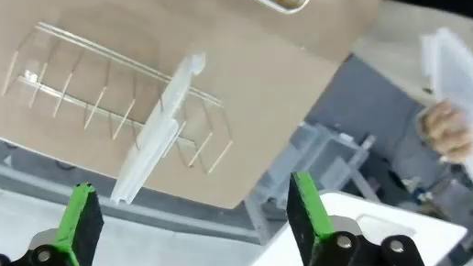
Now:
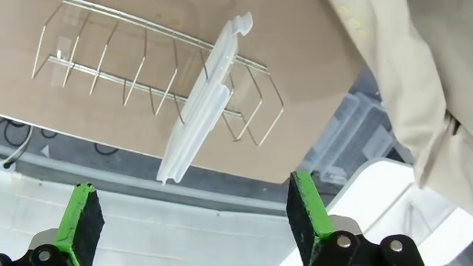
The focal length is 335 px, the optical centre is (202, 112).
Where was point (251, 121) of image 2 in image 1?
[202, 150]
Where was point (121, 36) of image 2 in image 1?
[86, 63]
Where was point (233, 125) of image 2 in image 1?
[185, 152]
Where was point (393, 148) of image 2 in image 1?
[351, 179]
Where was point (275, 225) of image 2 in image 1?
[230, 248]
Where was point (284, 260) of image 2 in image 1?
out of view
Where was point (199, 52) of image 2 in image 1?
[157, 84]
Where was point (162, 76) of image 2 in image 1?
[122, 103]
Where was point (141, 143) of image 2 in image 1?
[99, 163]
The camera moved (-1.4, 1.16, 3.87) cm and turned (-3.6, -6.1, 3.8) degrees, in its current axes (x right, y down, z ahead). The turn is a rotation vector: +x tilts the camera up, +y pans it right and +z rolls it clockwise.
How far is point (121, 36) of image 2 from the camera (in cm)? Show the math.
Same point in image 1: (86, 63)
Lens distortion: too large to triangulate
Estimated depth: about 42.8 cm
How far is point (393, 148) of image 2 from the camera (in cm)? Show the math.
Same point in image 1: (351, 179)
Lens distortion: too large to triangulate
Estimated depth: about 177.8 cm
